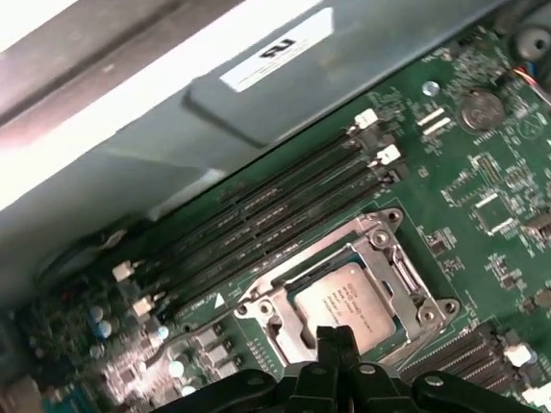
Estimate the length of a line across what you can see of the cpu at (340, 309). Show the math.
True span ≈ 4.3 cm
Opposite edges: (321, 277), (367, 351)
Apparent span = sqrt((367 - 321)^2 + (351 - 277)^2) = 87 px
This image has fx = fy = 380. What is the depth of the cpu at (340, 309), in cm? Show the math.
Distance from the camera = focal length * true span / apparent span = 380 * 4.3 / 87 = 18.8 cm
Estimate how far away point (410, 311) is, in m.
0.192
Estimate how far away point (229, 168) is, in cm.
19.2
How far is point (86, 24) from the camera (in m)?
0.052
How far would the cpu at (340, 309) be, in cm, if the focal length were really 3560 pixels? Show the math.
Distance from the camera = focal length * true span / apparent span = 3560 * 4.3 / 87 = 176.0 cm
